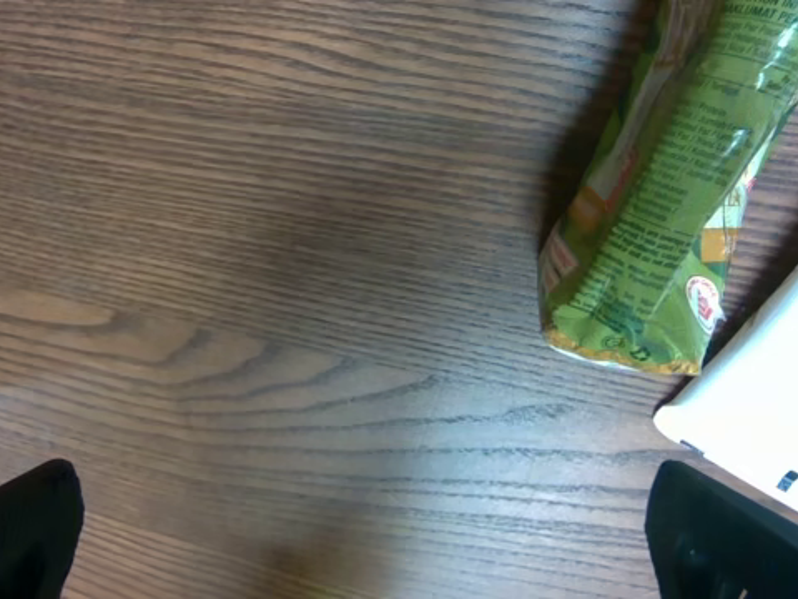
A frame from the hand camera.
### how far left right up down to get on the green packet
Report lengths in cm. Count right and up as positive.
(+7.2, +6.9)

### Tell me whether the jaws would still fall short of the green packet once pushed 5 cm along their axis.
No

